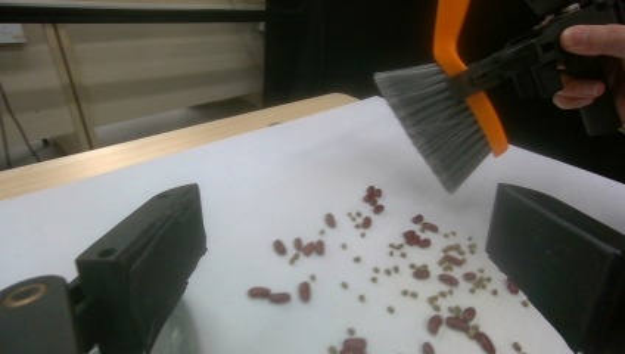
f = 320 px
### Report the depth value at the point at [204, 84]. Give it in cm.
Estimated at 153.6 centimeters.

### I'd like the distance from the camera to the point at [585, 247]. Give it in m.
0.063 meters.

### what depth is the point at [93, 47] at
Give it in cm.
116.0 centimeters from the camera.

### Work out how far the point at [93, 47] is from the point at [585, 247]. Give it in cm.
Straight line: 147.1 centimeters.

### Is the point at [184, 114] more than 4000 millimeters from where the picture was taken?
No.

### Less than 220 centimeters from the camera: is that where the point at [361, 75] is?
Yes.

